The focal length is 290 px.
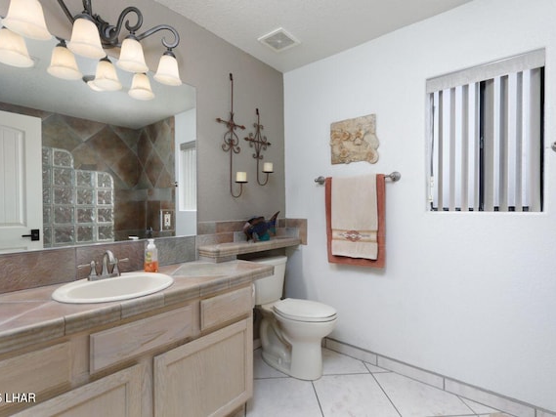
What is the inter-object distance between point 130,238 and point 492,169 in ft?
7.09

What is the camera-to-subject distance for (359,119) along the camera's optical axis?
7.16 feet

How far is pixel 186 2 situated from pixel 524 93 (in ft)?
6.66

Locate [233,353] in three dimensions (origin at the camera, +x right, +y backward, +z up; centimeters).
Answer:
(-23, -148, -75)

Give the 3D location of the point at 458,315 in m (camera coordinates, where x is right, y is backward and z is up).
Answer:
(1.13, -1.78, -0.67)

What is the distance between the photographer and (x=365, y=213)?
2075mm

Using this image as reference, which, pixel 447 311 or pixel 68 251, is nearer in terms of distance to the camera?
pixel 68 251

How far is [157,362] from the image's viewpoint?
3.78 ft

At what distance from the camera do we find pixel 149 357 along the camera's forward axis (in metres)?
1.14

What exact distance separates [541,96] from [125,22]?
2293 mm

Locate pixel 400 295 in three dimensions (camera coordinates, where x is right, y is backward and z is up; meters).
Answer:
(0.86, -2.01, -0.61)

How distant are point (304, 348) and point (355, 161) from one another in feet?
4.62

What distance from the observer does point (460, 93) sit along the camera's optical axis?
71.5 inches

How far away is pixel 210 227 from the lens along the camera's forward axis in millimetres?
2003

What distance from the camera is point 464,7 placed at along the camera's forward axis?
5.71ft

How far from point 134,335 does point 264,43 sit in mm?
2068

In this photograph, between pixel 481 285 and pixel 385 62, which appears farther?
pixel 385 62

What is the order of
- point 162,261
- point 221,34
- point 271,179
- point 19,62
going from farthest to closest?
point 271,179, point 221,34, point 162,261, point 19,62

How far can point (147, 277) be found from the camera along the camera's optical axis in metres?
1.43

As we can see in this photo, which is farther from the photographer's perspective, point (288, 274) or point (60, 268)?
point (288, 274)

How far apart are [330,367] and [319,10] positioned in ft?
7.98

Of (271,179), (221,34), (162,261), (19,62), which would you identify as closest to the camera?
(19,62)

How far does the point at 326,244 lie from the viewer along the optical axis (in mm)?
2362
